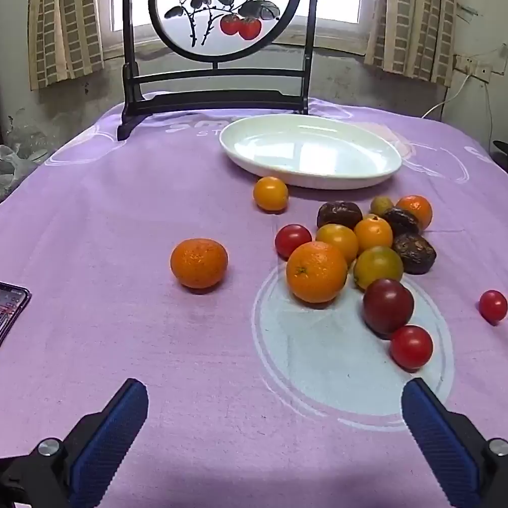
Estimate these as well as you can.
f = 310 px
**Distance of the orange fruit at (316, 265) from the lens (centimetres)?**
21.5 cm

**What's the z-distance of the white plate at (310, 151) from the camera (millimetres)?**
425 mm

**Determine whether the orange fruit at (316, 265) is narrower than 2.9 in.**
Yep

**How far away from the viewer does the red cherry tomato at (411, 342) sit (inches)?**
7.5 in

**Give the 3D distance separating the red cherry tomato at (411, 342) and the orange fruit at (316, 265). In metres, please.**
0.084 m

